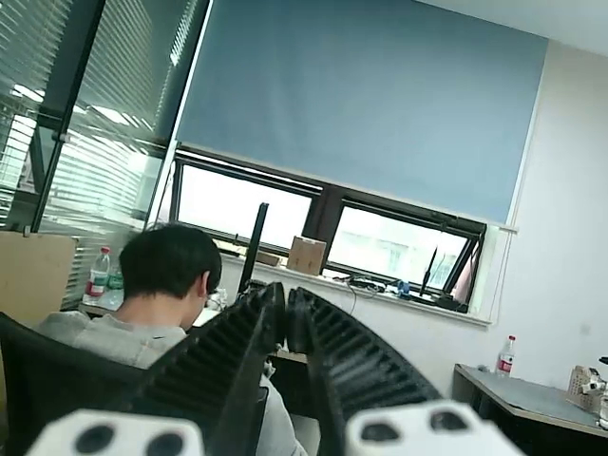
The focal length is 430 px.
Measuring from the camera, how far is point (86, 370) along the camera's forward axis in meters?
0.636

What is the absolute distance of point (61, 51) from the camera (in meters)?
1.257

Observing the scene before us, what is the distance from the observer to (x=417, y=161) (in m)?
2.057

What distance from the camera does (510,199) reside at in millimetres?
2065

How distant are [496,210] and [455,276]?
43.9 cm

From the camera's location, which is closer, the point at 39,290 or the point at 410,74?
the point at 39,290

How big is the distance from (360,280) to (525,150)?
1032mm

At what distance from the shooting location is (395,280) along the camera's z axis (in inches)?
90.37

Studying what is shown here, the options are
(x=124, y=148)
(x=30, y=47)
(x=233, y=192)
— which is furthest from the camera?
(x=233, y=192)

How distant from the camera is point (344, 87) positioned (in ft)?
6.749

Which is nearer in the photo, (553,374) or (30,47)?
(30,47)

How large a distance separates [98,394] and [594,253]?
7.711 feet

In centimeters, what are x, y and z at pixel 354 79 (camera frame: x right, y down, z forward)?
(20.0, -71.5, 205.8)

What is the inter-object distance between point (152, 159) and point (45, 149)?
2.135 feet

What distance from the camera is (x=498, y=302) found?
2188 mm

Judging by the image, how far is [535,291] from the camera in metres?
2.197

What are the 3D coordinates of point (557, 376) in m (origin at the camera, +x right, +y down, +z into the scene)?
(1.246, 0.757, 2.195)

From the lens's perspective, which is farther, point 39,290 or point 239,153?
point 239,153

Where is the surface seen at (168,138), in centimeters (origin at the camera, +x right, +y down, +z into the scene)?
(-68.7, -42.9, 204.3)

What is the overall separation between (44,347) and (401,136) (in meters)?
1.746

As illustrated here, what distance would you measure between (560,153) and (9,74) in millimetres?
2312

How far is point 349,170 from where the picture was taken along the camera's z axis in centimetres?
205.2

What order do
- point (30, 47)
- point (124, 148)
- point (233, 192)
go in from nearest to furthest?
point (30, 47) < point (124, 148) < point (233, 192)
